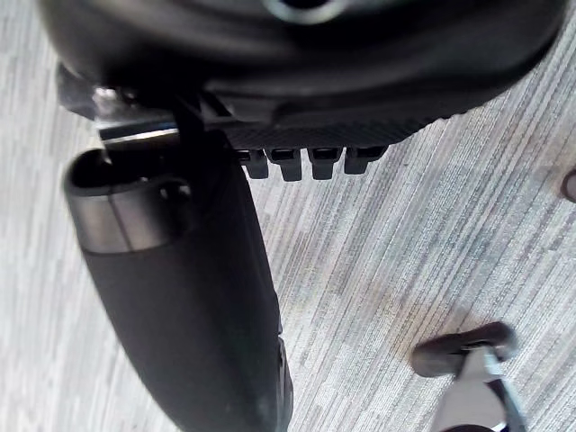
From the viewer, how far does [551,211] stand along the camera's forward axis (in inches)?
17.14

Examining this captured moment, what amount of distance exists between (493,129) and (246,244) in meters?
0.55

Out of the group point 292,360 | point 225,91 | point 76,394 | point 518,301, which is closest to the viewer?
point 225,91

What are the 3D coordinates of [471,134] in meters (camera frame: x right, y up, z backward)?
(0.312, 0.151, -0.476)

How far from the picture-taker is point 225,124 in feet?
0.20

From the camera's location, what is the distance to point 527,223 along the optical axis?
45.0 cm

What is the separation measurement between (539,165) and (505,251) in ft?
0.50

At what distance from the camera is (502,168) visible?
1.508 feet

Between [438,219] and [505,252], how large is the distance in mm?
117

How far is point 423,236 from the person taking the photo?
0.52 m

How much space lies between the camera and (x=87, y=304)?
1.07 meters

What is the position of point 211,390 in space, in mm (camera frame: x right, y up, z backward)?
(-21, -43, -68)

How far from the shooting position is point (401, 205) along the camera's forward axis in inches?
20.88

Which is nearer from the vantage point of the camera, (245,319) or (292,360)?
(245,319)

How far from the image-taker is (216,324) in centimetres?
6.3

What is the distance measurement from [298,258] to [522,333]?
17.01 inches

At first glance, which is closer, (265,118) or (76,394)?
(265,118)

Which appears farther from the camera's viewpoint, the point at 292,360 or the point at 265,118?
the point at 292,360

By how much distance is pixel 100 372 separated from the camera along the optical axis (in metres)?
1.04

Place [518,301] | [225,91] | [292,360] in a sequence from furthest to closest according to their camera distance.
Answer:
[292,360] > [518,301] > [225,91]

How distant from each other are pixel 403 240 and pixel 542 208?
220 mm

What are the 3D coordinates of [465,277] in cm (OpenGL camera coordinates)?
(31.2, -10.5, -49.2)
